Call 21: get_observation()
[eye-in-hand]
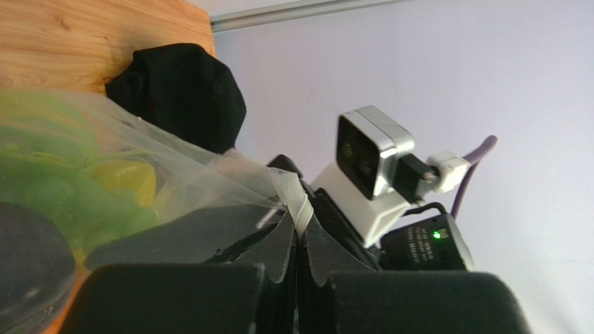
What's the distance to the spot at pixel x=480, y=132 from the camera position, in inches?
28.1

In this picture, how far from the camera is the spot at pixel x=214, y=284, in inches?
1.3

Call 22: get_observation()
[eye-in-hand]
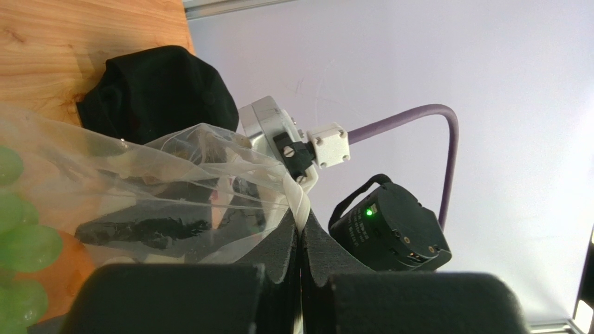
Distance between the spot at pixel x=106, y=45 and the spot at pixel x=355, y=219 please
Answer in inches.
14.2

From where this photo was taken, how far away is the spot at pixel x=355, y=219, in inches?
7.7

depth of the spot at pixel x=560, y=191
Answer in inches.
30.2

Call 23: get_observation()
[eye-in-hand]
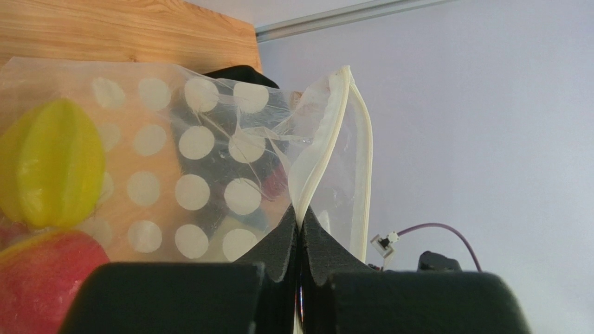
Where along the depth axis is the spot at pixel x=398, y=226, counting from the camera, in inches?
31.6

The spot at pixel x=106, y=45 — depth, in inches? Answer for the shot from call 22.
14.0

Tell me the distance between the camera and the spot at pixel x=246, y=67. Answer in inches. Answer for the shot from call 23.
17.1

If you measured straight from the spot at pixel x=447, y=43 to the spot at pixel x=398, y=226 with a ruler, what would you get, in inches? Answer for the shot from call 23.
18.1

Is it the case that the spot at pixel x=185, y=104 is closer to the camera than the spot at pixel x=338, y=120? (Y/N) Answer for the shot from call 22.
Y

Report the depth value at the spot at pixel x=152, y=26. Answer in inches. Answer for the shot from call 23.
14.7

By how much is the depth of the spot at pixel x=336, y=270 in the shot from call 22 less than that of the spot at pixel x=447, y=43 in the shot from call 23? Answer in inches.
23.0

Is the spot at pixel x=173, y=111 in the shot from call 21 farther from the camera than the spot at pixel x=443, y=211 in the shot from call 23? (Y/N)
N

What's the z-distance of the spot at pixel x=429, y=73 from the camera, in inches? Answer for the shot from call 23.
27.0

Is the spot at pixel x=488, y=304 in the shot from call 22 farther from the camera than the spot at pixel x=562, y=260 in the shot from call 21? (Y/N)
N

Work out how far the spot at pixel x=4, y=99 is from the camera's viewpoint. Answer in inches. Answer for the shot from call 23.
8.6

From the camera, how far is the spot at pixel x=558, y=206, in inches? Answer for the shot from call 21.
28.9

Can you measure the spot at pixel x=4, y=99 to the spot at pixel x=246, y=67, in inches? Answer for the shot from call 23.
10.8

